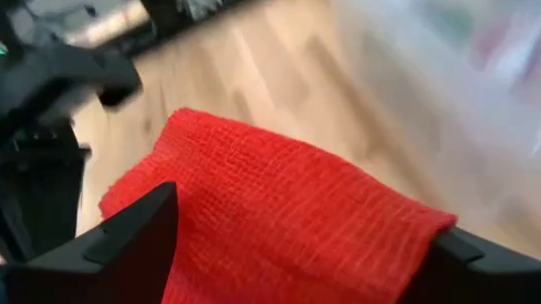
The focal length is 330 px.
What is the distance between the camera and the red cloth near [304, 242]?
Answer: 8.5 centimeters
